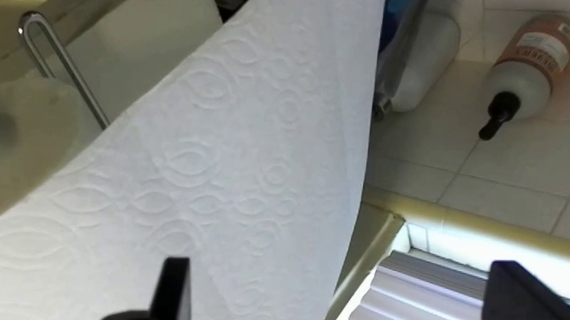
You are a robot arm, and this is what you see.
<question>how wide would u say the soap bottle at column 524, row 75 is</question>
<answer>approx. 6.5 cm</answer>
